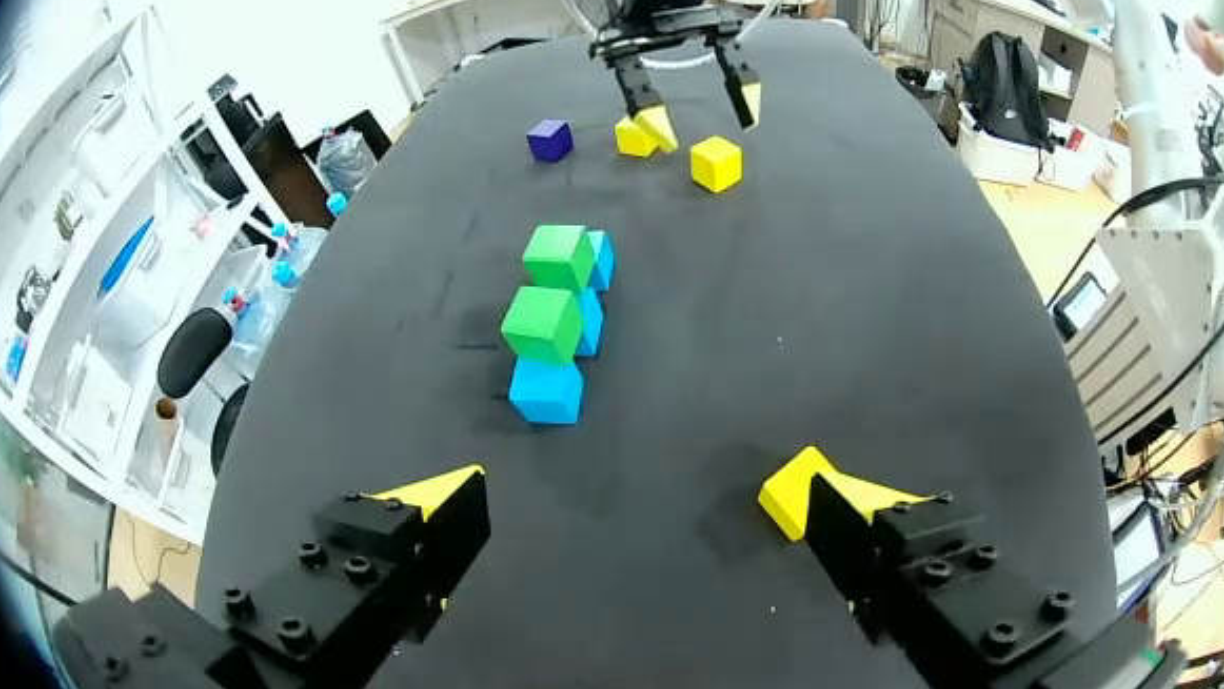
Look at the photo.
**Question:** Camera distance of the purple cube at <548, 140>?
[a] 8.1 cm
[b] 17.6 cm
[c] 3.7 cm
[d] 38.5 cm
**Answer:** [d]

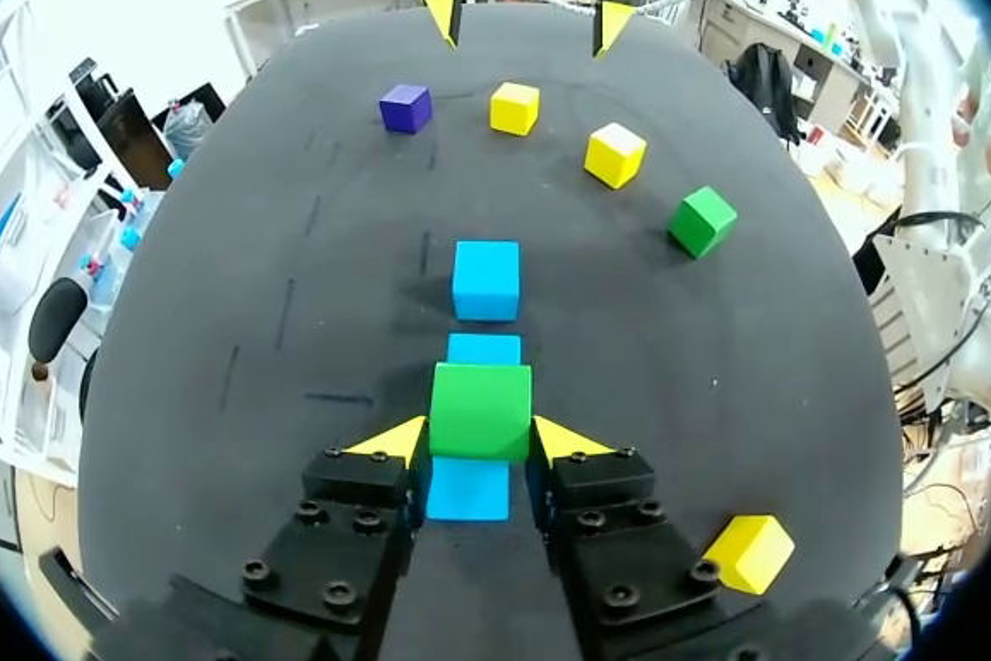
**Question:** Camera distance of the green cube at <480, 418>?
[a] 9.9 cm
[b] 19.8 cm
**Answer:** [a]

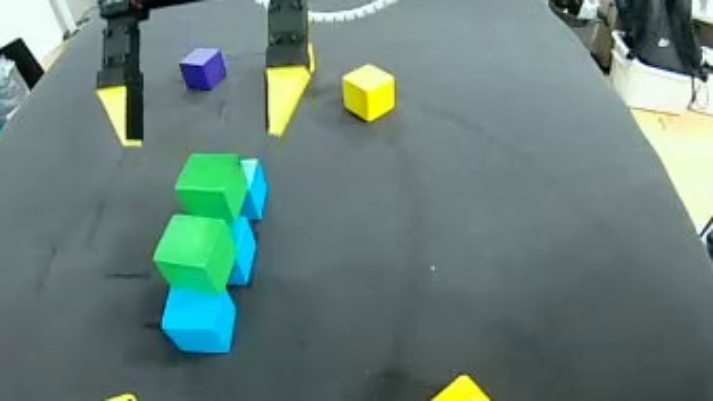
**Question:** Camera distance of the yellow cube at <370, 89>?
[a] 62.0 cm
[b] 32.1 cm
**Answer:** [b]

